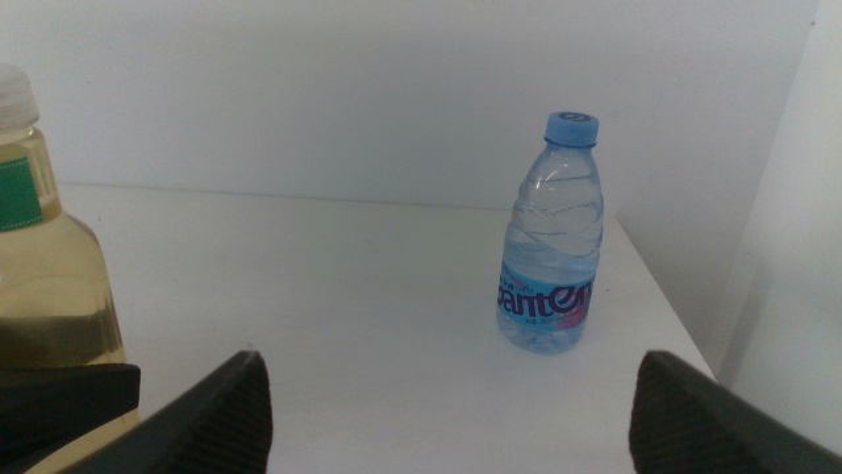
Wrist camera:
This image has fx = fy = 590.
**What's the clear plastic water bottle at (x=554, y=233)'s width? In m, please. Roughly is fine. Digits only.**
0.06

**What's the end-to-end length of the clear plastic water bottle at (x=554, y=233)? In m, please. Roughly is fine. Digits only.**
0.16

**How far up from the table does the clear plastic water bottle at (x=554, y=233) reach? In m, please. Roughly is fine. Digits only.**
0.16

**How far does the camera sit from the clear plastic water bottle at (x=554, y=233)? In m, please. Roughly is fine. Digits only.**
0.37

